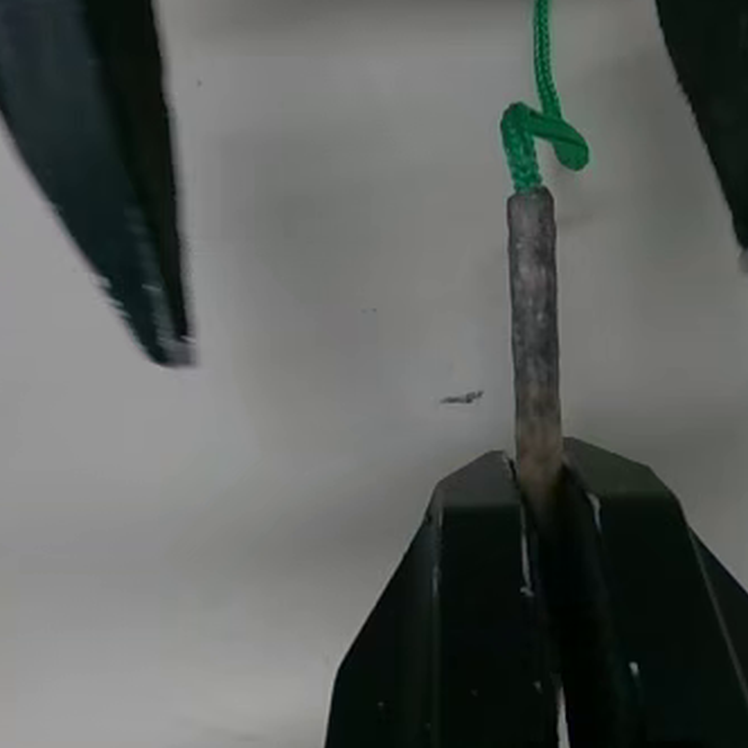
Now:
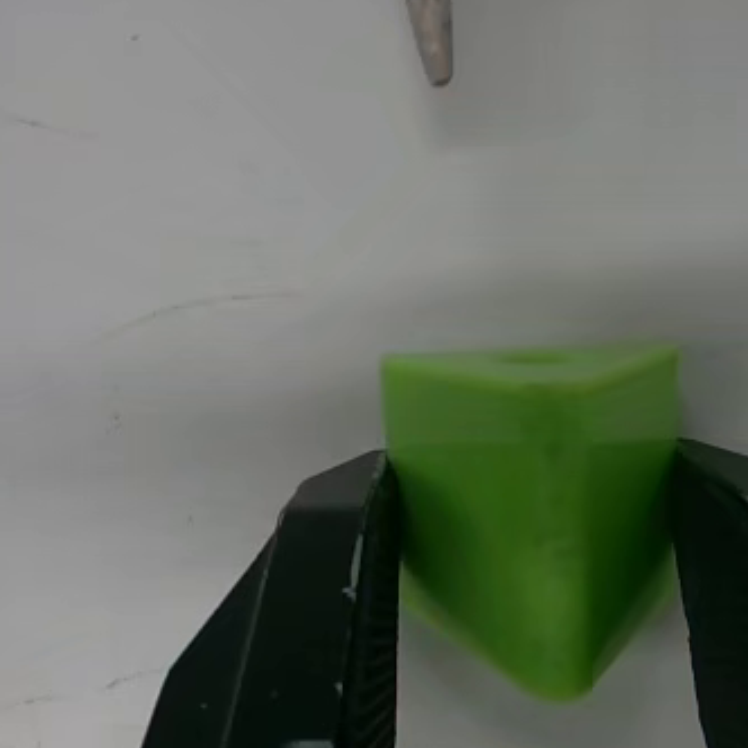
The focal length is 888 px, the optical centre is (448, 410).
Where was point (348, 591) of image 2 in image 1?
on the gripper
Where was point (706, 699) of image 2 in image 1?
on the gripper
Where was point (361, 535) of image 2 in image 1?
on the gripper
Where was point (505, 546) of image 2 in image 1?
out of view
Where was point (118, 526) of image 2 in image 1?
out of view
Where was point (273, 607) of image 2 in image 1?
on the gripper
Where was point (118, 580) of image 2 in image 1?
out of view
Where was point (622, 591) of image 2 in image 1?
on the gripper
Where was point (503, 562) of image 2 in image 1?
out of view
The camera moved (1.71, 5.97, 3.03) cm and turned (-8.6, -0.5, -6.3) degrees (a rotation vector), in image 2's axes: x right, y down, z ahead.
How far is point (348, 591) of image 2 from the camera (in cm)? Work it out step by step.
Same point in image 1: it moves with the camera, so can't triangulate
Depth ≈ 6.9 cm
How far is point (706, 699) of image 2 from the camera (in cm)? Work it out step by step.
Same point in image 1: it moves with the camera, so can't triangulate
Depth ≈ 8.5 cm
